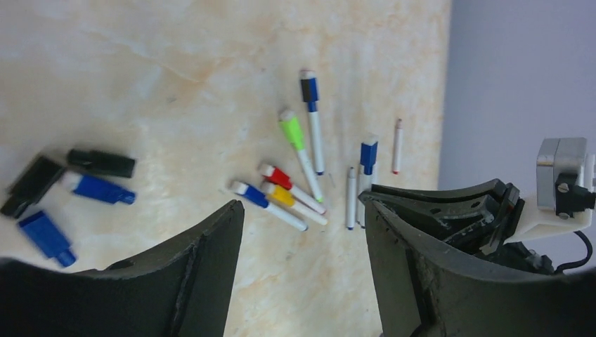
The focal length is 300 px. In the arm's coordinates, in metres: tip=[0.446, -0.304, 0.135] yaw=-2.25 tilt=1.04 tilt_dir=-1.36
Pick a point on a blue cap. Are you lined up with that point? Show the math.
Blue cap: at (40, 229)
Spot straight below the gripper: (190, 179)
Offset right in the image ≈ -0.090 m
Offset up in the image ≈ -0.015 m
Image right, in the arm's axes = (cos(yaw), sin(yaw)) = (cos(-2.25), sin(-2.25)) = (-0.628, -0.778)
Image up, in the arm's axes = (-sin(yaw), cos(yaw)) = (0.778, -0.628)
Move = offset right × image right + offset up × image up = -0.090 × (-0.628, -0.778) + (-0.015) × (0.778, -0.628) = (0.045, 0.079) m
New position = tip + move = (0.446, -0.304) + (0.045, 0.079) = (0.491, -0.225) m
Distance to move = √(0.045² + 0.079²) = 0.091 m
Lined up (within 0.02 m)? 0.091 ≥ 0.02, so no
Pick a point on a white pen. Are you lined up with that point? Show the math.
White pen: at (351, 198)
Spot straight below the gripper: (190, 179)
Offset right in the image ≈ 0.220 m
Offset up in the image ≈ -0.053 m
Image right, in the arm's axes = (cos(yaw), sin(yaw)) = (cos(-2.25), sin(-2.25)) = (-0.628, -0.778)
Image up, in the arm's axes = (-sin(yaw), cos(yaw)) = (0.778, -0.628)
Move = offset right × image right + offset up × image up = 0.220 × (-0.628, -0.778) + (-0.053) × (0.778, -0.628) = (-0.179, -0.138) m
New position = tip + move = (0.446, -0.304) + (-0.179, -0.138) = (0.267, -0.442) m
Distance to move = √((-0.179)² + (-0.138)²) = 0.226 m
Lined up (within 0.02 m)? 0.226 ≥ 0.02, so no
